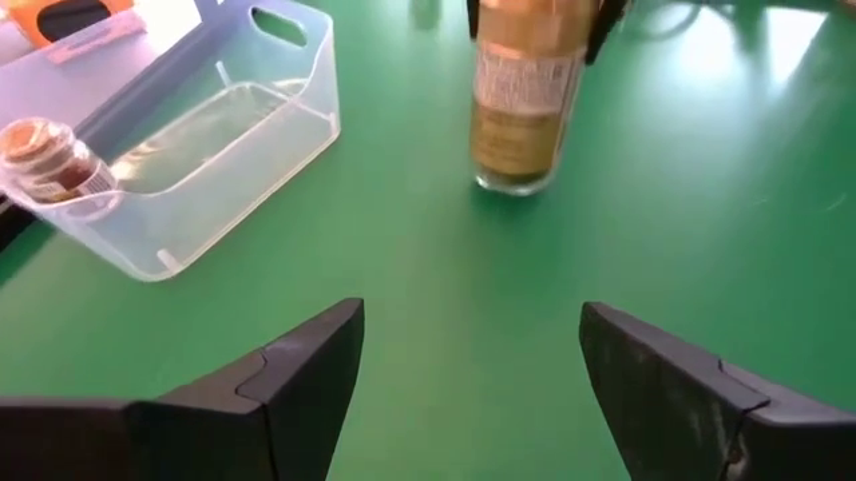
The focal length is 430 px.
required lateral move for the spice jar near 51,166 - Left.
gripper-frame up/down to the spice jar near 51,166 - Up: 14 millimeters.
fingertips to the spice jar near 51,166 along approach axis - 149 millimeters.
